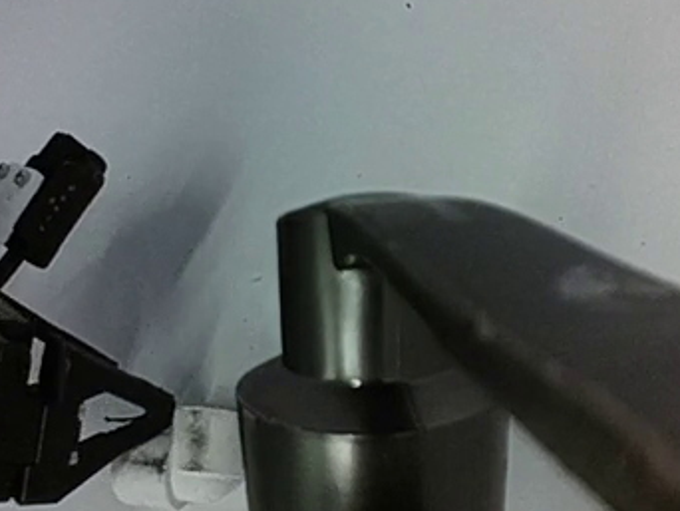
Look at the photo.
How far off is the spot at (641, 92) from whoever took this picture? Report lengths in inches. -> ~15.5 inches
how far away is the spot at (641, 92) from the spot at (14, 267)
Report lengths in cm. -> ~36.5 centimeters
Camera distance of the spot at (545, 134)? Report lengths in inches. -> ~15.3 inches
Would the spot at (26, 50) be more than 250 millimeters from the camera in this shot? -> Yep
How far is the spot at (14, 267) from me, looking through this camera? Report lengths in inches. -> ~10.3 inches
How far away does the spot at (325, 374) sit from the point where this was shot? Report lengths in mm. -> ~73 millimeters
